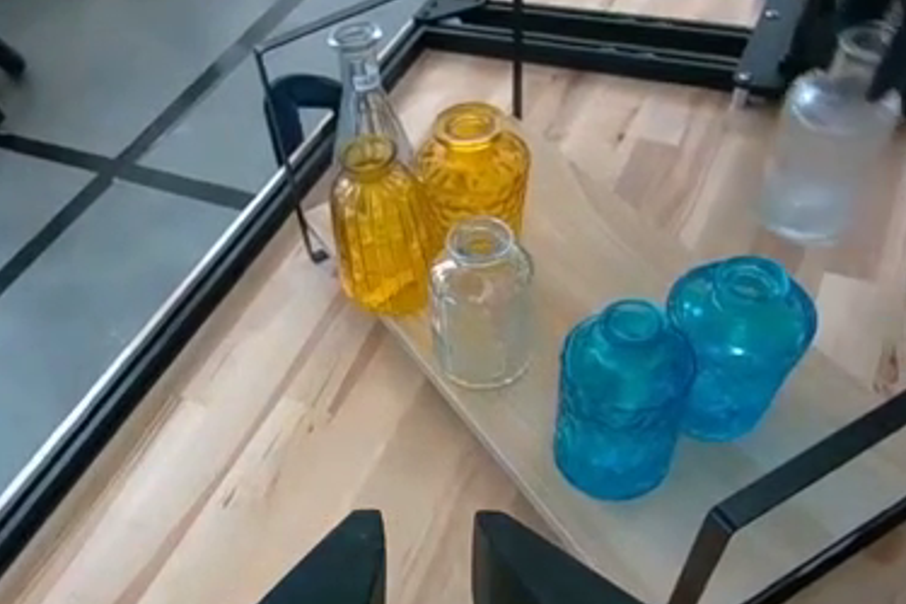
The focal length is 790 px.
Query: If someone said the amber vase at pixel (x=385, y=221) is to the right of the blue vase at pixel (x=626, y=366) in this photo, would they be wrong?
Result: yes
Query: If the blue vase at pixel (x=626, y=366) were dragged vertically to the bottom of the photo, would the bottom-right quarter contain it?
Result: yes
